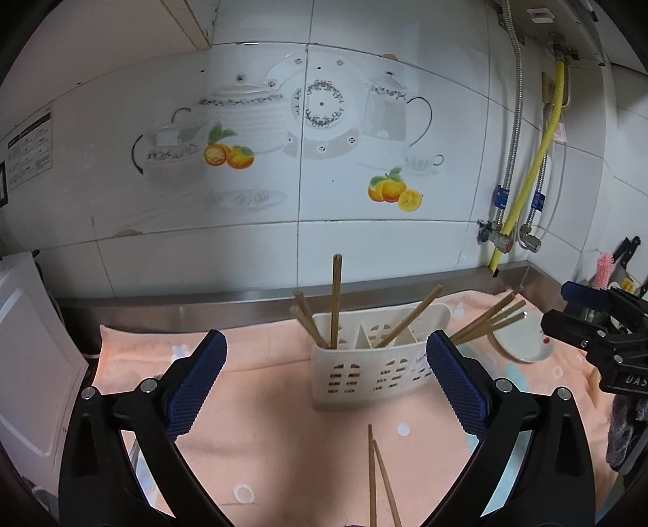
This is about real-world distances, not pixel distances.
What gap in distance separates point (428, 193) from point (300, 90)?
0.254 metres

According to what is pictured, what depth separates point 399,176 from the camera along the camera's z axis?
34.9 cm

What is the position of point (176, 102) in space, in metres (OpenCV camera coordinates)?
(-0.186, -0.197, 0.219)

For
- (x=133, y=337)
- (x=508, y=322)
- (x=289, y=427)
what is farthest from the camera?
(x=133, y=337)

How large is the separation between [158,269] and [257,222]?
17.4cm

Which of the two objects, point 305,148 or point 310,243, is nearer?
point 305,148

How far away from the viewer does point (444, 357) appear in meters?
0.089

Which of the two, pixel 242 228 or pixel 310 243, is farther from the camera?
pixel 310 243

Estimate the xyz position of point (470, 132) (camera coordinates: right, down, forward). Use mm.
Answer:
(249, -223, 336)

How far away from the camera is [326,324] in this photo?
305mm

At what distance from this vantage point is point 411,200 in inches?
14.69

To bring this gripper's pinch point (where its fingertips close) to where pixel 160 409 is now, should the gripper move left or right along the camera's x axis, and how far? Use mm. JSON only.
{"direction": "left", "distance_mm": 53}

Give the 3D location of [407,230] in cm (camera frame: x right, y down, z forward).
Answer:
(13.4, -5.3, 39.8)

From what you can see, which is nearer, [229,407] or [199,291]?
[229,407]

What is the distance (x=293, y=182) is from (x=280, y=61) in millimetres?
168

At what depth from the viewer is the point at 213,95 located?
23.1cm

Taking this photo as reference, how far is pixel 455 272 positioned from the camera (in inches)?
18.50

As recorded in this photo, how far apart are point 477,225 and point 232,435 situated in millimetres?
564

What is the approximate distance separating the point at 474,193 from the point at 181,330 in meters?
0.571

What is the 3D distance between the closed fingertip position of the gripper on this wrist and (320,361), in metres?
0.151

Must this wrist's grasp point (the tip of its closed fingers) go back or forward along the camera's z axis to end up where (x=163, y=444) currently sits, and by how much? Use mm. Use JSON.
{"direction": "back", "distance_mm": 89}

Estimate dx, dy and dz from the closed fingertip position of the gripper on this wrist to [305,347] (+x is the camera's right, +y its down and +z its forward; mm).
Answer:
(-34, 104, 256)

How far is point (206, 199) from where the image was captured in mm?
294

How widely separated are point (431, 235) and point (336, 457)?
1.269ft

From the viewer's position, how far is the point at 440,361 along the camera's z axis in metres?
0.093

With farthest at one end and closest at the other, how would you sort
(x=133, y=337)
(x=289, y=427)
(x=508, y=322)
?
(x=133, y=337), (x=289, y=427), (x=508, y=322)

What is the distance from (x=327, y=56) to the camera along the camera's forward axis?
0.240 m
